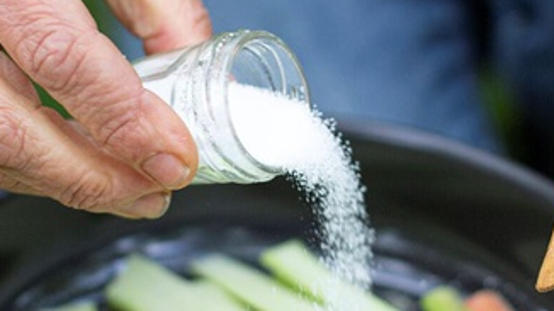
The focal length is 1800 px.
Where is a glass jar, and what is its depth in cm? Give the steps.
Location: (211, 96)
Edges: (211, 182), (231, 33)
Span in the image = √((231 − 211)² + (182 − 33)²) = 150 px
Physical span ≈ 4.1 cm
Depth = focal length × physical span / span in the image = 1800 × 4.1 / 150 = 49.2 cm
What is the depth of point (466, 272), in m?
0.582
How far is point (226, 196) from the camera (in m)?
0.603
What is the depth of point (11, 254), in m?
0.564
